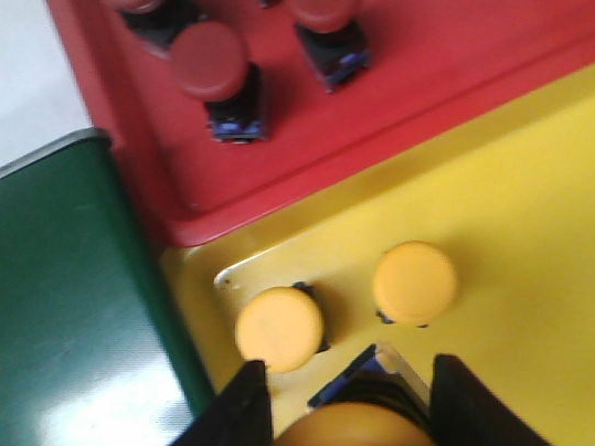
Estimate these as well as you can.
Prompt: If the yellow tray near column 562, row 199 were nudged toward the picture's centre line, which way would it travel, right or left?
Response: Left.

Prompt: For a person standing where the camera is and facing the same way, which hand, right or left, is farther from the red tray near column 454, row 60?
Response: Left.

